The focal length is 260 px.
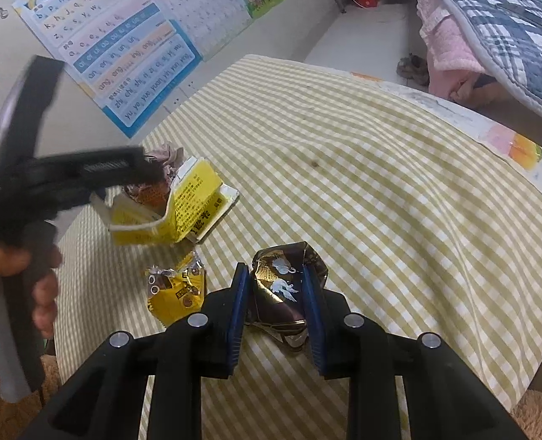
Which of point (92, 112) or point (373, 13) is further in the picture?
point (373, 13)

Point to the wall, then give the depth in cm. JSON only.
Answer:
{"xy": [87, 118], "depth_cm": 51.9}

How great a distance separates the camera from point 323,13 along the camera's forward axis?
1.391 meters

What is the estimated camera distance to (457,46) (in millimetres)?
169

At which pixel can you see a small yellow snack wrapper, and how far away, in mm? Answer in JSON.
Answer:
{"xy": [176, 289], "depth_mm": 168}

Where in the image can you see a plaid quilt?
[526, 30]

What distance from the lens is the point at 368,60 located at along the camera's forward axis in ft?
3.472

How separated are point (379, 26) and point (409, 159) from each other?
1740mm

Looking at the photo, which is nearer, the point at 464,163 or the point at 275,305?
the point at 275,305

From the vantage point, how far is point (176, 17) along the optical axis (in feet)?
2.061

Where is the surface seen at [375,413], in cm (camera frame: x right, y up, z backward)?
(2.3, -4.4, -4.3)

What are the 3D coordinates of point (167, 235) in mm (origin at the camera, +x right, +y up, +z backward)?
(-80, -12, -190)

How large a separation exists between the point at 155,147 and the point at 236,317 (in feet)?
1.196

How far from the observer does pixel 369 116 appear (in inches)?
8.22

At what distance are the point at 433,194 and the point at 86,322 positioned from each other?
36.9cm

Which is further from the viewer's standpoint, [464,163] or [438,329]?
[464,163]

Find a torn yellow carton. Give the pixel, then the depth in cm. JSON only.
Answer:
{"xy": [181, 207], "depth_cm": 19.0}

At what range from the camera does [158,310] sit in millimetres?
164

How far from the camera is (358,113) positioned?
21.7 centimetres

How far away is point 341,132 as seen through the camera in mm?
212

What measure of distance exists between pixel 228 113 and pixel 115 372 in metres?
0.326
